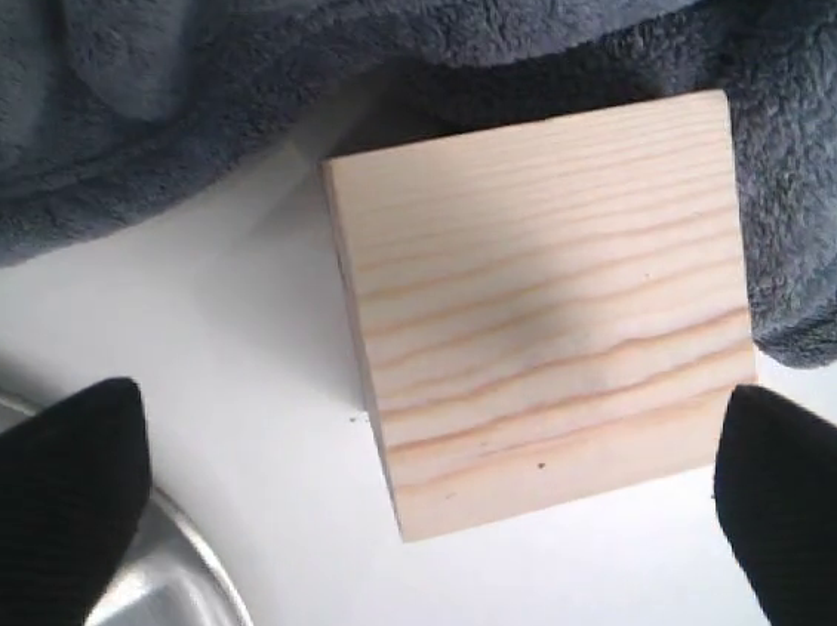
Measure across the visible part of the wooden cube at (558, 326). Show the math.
Real size ≈ 7.4 cm
Edge pixels: (522, 125), (589, 495)
Apparent size = √((589 − 522)² + (495 − 125)²) = 376 px
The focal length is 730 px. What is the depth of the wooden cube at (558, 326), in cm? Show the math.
Depth = focal length × real size / apparent size = 730 × 7.4 / 376 = 14.4 cm
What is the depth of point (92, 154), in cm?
19.1
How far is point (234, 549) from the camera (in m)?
0.22
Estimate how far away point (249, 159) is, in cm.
19.1
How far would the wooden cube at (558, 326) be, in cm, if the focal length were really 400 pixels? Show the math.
Depth = focal length × real size / apparent size = 400 × 7.4 / 376 = 7.9 cm
